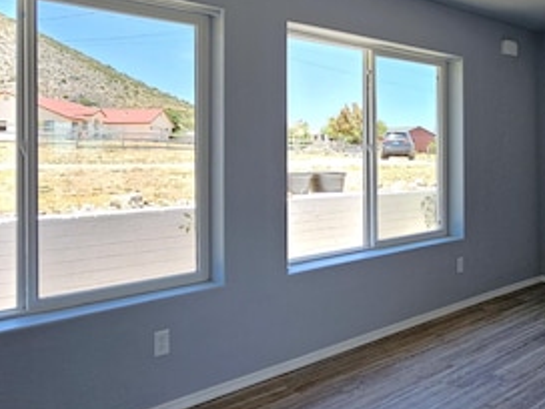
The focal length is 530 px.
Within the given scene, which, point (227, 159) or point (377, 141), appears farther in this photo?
point (377, 141)

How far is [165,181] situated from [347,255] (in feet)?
4.62

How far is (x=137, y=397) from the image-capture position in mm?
2822

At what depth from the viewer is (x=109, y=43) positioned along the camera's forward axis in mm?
2759

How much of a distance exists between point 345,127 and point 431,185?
3.59 feet

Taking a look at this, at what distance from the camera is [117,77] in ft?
9.20

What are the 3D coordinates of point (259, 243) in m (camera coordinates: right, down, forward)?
(-0.05, 0.21, 3.15)

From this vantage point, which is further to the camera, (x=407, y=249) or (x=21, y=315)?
(x=407, y=249)

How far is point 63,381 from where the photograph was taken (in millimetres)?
2614

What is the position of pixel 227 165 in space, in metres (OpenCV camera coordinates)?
(-0.23, -0.23, 3.00)

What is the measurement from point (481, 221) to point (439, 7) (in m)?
1.88

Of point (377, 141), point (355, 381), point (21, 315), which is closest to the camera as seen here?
point (21, 315)

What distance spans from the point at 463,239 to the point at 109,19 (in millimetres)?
3145

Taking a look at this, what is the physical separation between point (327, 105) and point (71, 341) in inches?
79.8

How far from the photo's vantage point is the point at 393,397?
2906 millimetres

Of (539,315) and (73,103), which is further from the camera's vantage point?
(539,315)

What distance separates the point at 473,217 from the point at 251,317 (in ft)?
7.50

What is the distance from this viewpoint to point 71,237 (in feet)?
8.96

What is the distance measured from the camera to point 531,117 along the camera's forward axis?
4.90 meters

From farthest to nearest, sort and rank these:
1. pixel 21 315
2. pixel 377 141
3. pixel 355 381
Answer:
pixel 377 141 > pixel 355 381 > pixel 21 315

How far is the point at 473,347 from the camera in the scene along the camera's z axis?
11.5 ft

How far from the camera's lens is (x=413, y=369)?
3.23 metres

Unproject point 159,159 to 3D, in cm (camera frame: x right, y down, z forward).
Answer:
(-58, -26, 294)
